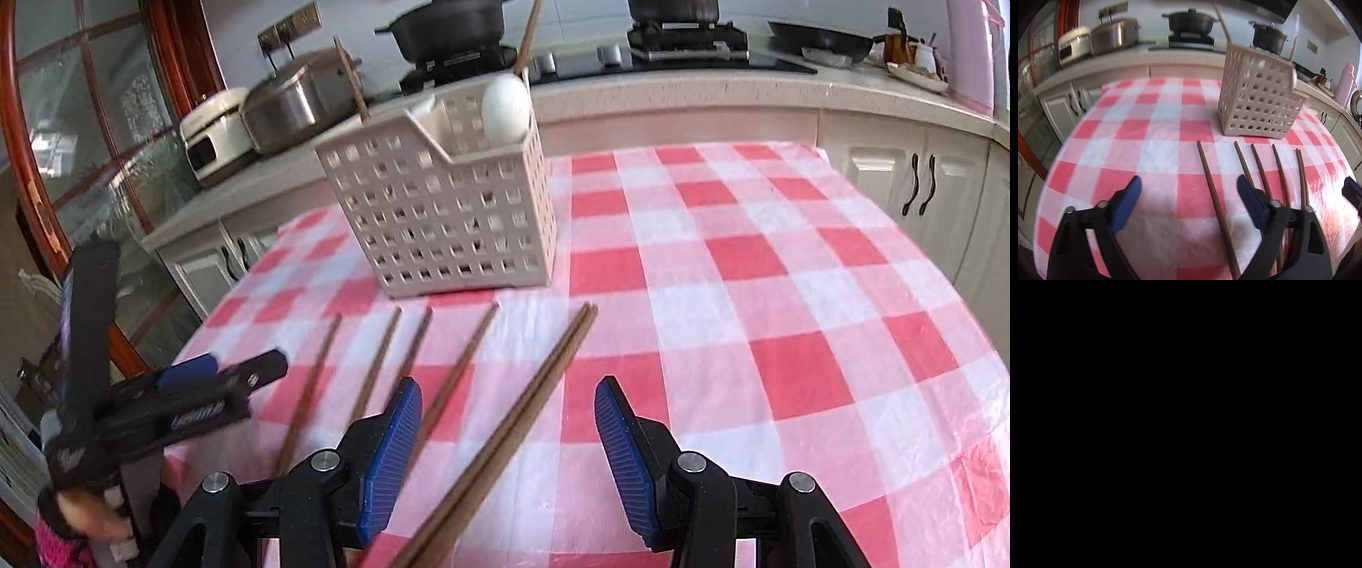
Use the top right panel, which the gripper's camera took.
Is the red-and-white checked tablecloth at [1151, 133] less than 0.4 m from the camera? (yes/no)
yes
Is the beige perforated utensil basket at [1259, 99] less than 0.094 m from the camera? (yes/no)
no
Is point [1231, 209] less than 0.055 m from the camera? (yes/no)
no
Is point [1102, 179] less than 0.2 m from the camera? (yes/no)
yes
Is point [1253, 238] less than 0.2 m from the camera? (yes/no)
yes
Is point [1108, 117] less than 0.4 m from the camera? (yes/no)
yes
